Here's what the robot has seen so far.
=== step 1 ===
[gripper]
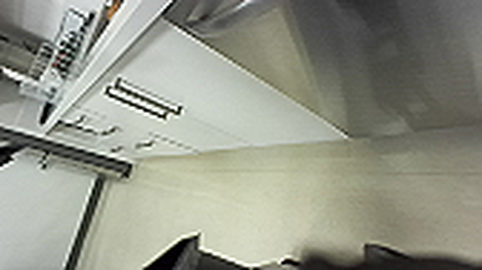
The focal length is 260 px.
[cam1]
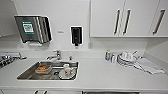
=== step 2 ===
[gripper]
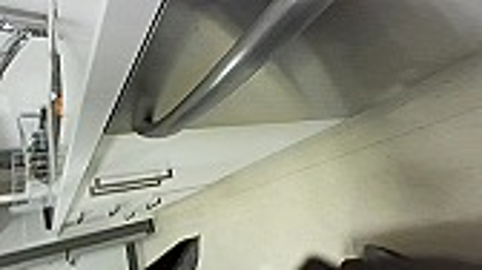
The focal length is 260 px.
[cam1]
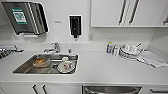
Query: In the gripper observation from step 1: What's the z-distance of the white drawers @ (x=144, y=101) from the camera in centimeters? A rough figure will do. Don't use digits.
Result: Eighty-eight centimetres
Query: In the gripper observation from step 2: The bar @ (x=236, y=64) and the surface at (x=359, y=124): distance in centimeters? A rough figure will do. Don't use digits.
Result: Eighty-four centimetres
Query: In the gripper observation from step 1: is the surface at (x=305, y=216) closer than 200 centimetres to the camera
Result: Yes
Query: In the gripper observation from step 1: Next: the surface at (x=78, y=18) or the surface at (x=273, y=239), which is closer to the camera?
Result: The surface at (x=273, y=239)
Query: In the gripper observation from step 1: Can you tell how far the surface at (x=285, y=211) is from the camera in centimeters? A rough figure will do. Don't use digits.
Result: One hundred eleven centimetres
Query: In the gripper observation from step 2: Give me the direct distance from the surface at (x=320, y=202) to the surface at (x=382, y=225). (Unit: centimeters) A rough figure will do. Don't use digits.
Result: Twenty-five centimetres
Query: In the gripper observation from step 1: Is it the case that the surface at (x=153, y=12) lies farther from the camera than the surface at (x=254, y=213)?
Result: No
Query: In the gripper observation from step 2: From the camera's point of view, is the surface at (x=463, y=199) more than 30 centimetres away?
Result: Yes
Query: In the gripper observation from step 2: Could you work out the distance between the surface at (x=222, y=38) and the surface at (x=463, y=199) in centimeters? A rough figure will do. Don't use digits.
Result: Eighty-two centimetres
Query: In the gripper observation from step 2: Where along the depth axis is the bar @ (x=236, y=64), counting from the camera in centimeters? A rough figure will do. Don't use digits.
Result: Nineteen centimetres
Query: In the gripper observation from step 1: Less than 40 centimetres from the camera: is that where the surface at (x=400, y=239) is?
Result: No
